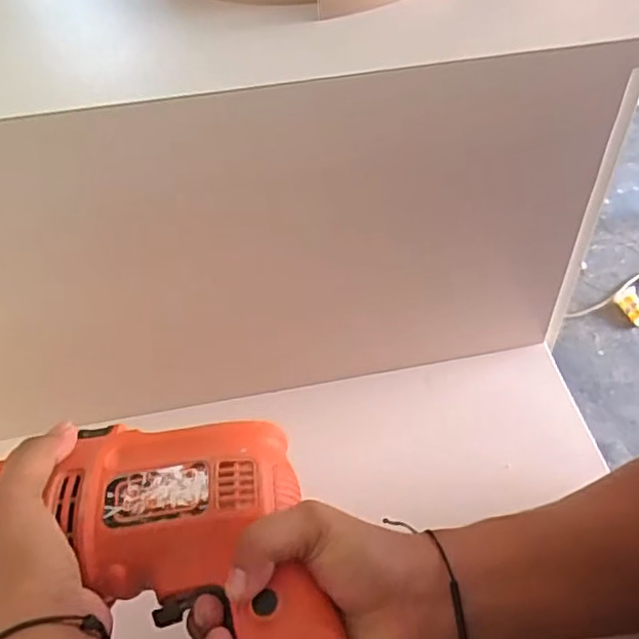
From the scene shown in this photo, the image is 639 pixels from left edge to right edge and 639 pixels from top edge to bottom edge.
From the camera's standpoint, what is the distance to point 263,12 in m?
0.35

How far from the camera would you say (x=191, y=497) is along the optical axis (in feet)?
1.06

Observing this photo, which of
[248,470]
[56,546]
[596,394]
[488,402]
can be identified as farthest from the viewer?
[596,394]

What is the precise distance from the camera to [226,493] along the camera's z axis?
0.33 meters

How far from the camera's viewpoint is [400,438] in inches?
19.03

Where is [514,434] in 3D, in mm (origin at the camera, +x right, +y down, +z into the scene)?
(153, 89, 473)

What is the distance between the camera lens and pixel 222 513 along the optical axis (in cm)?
32.1

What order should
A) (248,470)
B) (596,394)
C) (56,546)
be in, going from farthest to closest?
(596,394)
(248,470)
(56,546)

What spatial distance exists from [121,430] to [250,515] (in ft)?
0.33

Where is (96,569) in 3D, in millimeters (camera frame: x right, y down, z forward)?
(-110, 123, 316)

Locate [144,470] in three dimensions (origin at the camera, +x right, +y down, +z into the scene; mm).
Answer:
(-93, 80, 334)

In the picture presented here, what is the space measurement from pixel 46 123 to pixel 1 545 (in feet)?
0.66

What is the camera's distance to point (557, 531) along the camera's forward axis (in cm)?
33.8

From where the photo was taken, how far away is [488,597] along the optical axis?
1.037 feet

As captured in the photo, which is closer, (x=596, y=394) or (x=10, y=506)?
(x=10, y=506)

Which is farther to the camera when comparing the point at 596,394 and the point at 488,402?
the point at 596,394

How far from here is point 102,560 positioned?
1.036 ft

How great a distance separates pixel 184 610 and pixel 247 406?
0.20 m

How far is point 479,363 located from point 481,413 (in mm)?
46

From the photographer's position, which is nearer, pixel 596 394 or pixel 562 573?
pixel 562 573

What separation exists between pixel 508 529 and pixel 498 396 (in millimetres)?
166

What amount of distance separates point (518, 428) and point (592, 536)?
146 mm

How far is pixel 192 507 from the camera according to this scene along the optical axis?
0.32 m
